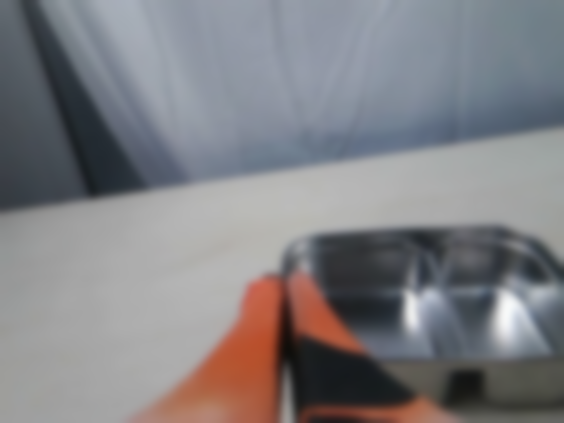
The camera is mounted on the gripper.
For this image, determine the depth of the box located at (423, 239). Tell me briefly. Its depth is about 40.2 cm.
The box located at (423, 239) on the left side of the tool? no
